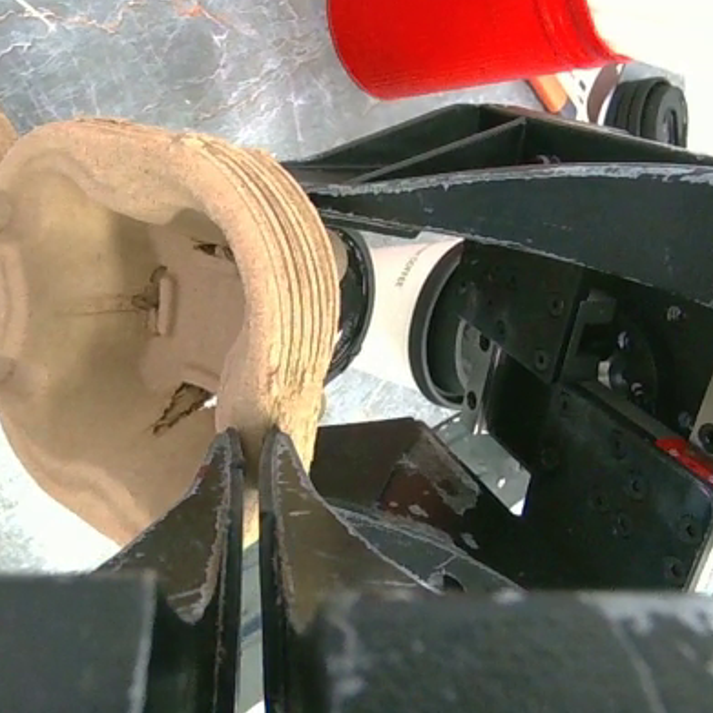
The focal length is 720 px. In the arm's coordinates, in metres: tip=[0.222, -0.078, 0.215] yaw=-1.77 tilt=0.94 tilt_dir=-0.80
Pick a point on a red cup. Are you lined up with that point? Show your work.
Red cup: at (444, 0)
Spot straight below the gripper: (116, 395)
Gap right in the picture: about 0.224 m
Gap up in the picture: about 0.166 m
Picture right, in the arm's axes = (cos(yaw), sin(yaw)) = (cos(-1.77), sin(-1.77)) = (-0.198, -0.980)
Picture up, in the arm's axes = (-sin(yaw), cos(yaw)) = (0.980, -0.198)
Move = gap right * picture right + gap up * picture up = 0.224 * (-0.198, -0.980) + 0.166 * (0.980, -0.198) = (0.118, -0.252) m
Goal = tip + move = (0.222, -0.078) + (0.118, -0.252) = (0.340, -0.330) m
Distance to move = sqrt(0.118^2 + (-0.252)^2) = 0.278 m
Lined up (within 0.02 m)? 0.278 >= 0.02, so no
